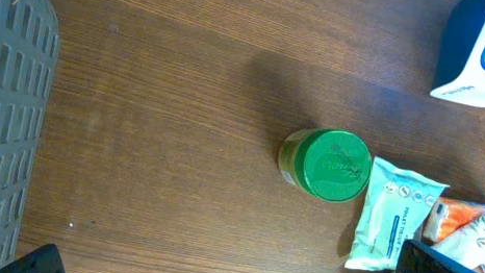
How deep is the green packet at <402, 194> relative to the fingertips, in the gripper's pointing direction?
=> Something like 0.242 meters.
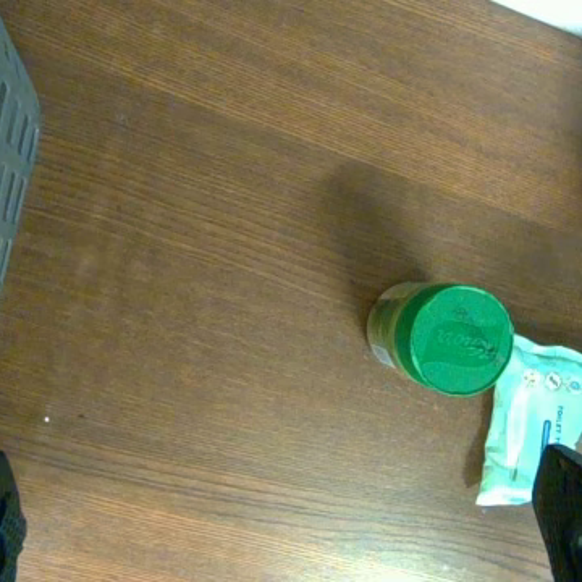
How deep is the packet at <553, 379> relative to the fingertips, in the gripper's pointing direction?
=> Something like 0.243 meters.
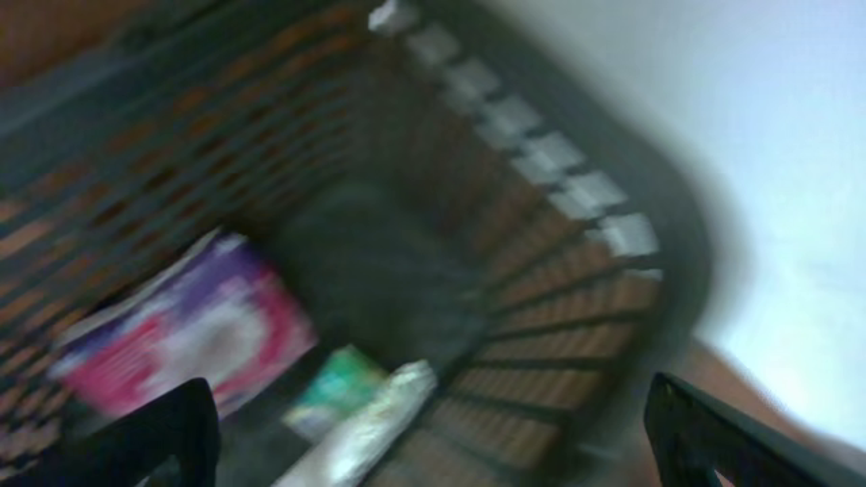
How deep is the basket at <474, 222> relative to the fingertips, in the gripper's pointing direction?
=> Something like 0.289 meters.
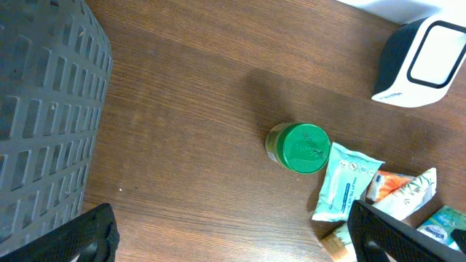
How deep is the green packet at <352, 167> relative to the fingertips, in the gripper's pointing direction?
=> Something like 0.240 meters.
